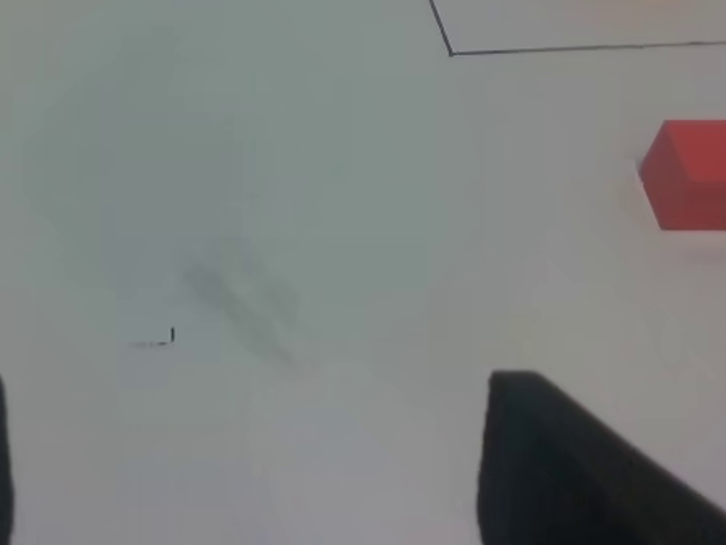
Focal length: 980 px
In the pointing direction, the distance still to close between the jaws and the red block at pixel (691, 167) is 326mm.
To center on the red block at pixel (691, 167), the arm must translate right.
